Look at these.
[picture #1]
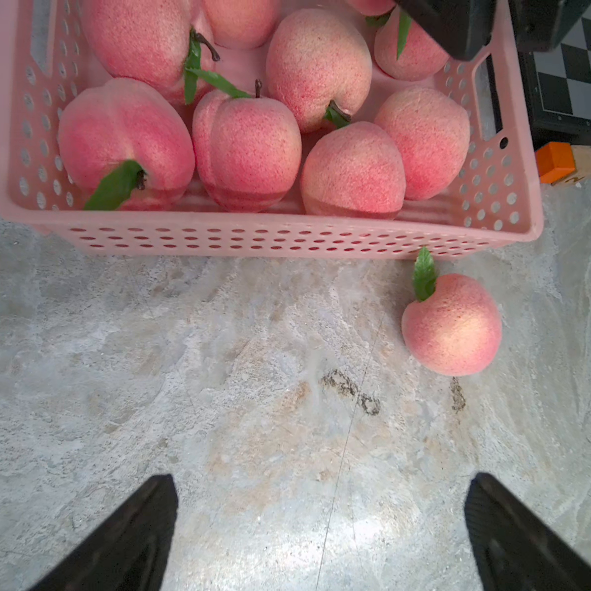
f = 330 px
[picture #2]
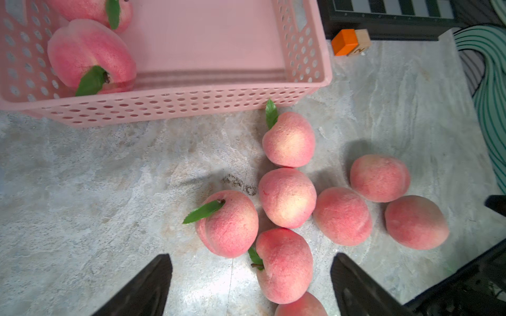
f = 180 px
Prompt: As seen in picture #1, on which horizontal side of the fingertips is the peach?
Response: Right

